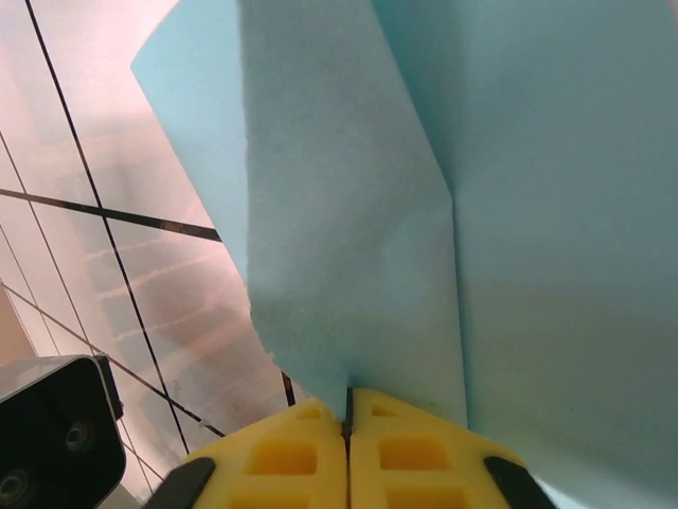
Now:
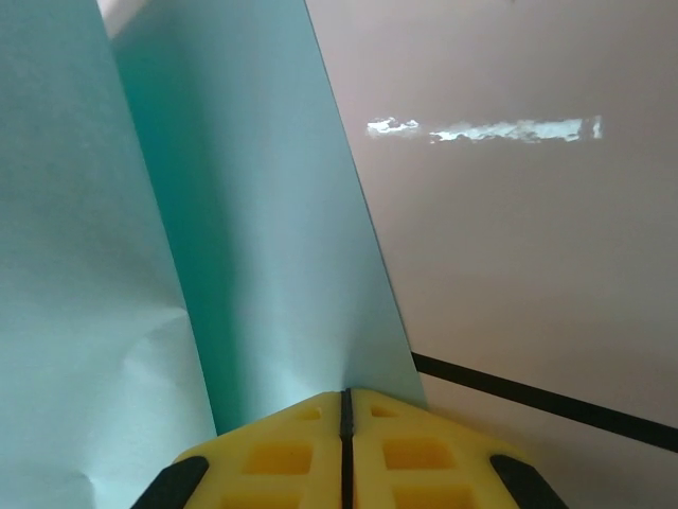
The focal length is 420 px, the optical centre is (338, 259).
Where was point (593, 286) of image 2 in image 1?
out of view
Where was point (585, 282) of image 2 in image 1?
out of view
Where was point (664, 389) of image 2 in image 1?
out of view
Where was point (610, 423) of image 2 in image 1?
out of view
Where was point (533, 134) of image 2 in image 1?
out of view
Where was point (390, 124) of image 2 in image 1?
out of view
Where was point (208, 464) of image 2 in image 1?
on the gripper
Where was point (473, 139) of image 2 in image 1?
out of view
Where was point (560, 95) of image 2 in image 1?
out of view
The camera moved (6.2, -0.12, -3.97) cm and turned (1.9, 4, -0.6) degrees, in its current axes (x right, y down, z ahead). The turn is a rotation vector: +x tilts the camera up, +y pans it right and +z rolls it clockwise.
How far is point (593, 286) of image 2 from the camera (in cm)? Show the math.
Same point in image 1: out of view, so can't triangulate
Depth ~ 5.6 cm
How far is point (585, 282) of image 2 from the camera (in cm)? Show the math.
Same point in image 1: out of view, so can't triangulate
Depth ~ 5.7 cm
